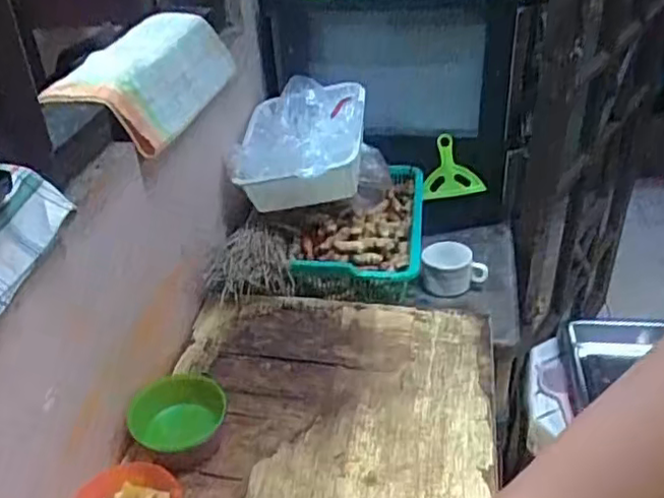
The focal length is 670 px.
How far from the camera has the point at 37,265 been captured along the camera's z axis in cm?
60.7

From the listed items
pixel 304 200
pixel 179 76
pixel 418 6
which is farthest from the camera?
pixel 418 6

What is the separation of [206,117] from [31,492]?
2.283 ft

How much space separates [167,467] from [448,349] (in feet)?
1.383

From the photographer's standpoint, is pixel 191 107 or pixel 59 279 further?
pixel 191 107

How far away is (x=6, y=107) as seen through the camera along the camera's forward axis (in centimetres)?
64.5

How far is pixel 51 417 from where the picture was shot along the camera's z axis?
2.175 ft

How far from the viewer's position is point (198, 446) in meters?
0.817

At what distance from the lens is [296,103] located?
1.333m

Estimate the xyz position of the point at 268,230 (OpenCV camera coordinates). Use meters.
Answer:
(-0.112, -0.033, 1.183)

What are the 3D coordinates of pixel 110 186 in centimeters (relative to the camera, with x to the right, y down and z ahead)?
(-26.6, -7.5, 78.9)

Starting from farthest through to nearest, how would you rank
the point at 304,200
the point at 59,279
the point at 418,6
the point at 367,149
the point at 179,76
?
the point at 418,6, the point at 367,149, the point at 304,200, the point at 179,76, the point at 59,279

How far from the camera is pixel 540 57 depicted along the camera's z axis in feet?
4.248

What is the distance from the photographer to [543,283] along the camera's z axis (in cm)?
153.3

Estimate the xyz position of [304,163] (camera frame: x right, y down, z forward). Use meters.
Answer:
(-0.046, -0.142, 1.101)

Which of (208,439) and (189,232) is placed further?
(189,232)

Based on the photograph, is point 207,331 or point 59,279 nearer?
point 59,279

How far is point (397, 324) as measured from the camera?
3.331 feet

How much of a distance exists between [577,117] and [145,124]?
1014mm

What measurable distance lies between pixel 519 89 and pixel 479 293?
43.2 centimetres

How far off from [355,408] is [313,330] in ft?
0.561

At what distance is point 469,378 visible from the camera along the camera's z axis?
0.912 meters

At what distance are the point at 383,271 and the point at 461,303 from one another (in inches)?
6.69
